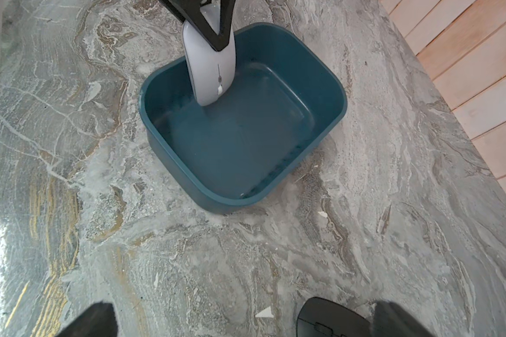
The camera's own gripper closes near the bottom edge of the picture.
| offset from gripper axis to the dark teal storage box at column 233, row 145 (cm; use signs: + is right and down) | [-2, 7] |
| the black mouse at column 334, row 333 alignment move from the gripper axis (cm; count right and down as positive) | [8, 18] |
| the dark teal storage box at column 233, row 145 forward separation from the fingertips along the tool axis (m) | 0.27 |
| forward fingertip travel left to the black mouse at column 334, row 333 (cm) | 11 |
